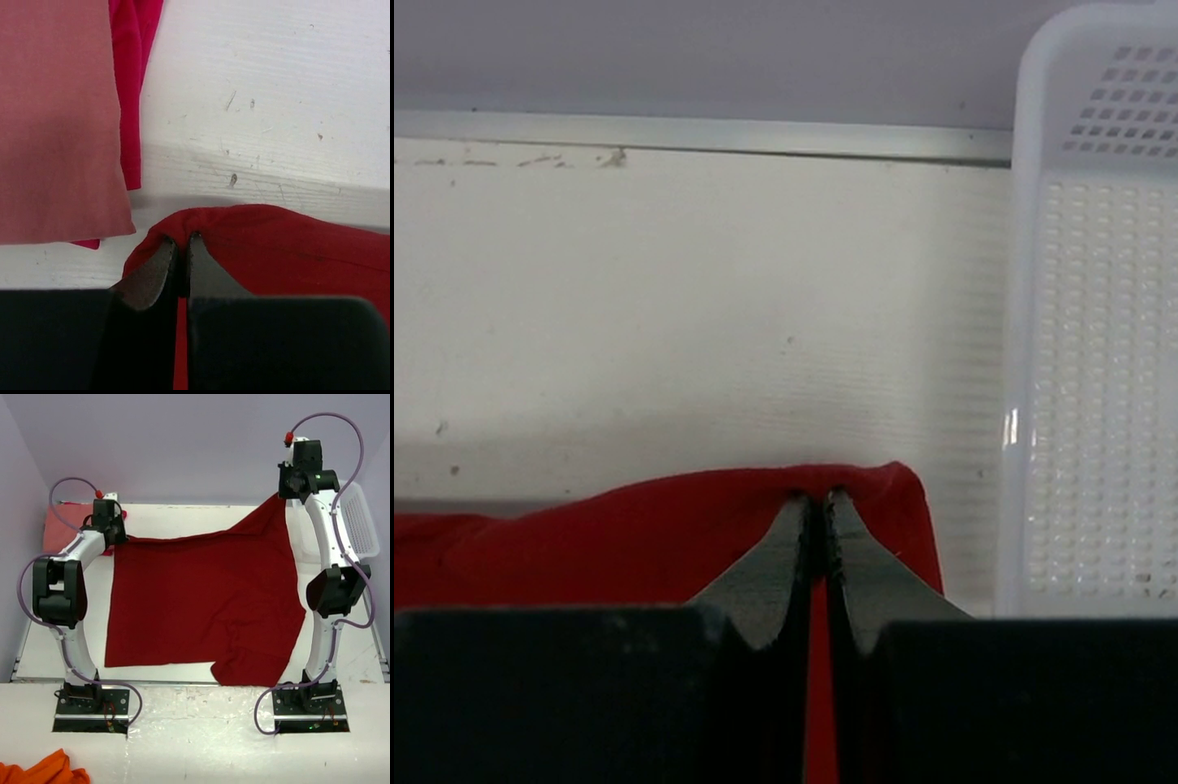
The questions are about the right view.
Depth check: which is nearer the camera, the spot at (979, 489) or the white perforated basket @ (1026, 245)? The white perforated basket @ (1026, 245).
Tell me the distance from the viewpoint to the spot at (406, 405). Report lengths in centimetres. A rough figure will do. Around 41 centimetres.
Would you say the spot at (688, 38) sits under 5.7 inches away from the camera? No.
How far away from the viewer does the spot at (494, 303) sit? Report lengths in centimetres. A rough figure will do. Around 41 centimetres.
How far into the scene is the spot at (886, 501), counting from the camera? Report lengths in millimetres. Around 319 millimetres.
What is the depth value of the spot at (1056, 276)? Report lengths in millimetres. Around 388 millimetres.
